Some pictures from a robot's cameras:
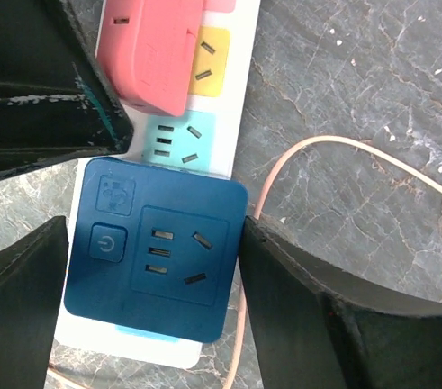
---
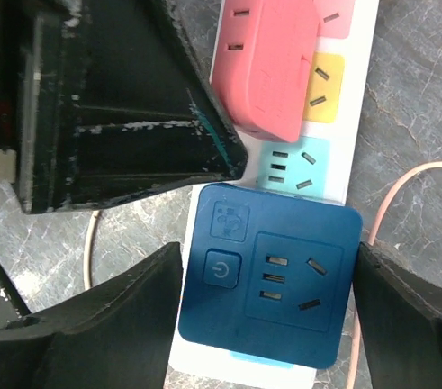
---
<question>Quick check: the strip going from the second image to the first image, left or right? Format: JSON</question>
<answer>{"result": "left"}</answer>
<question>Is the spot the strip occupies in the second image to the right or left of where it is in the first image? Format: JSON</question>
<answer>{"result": "right"}</answer>
